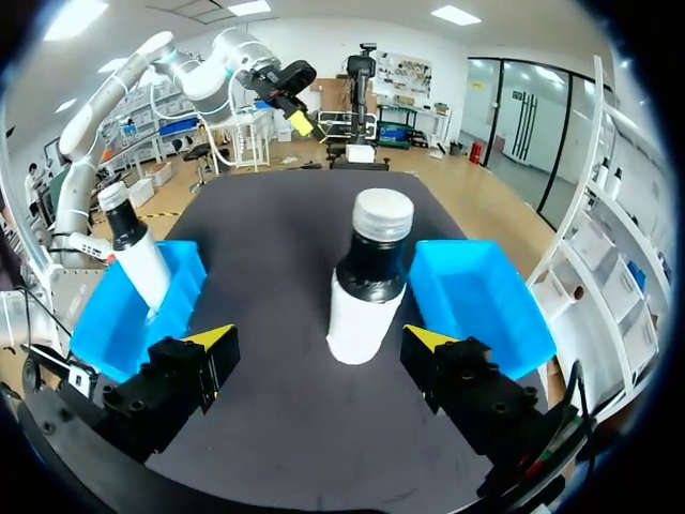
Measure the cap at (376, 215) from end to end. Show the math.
Physical span ~ 3.8 cm
Opposite edges: (353, 215), (412, 215)
Span in pixels = 412 - 353 = 59 px
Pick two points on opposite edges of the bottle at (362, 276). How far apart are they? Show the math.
Physical span ~ 5.8 cm
Opposite edges: (333, 273), (405, 281)
Span in pixels = sqrt((405 - 333)**2 + (281 - 273)**2) = 72 px
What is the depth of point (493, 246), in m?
0.317
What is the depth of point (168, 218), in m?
1.775
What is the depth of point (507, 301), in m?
0.277
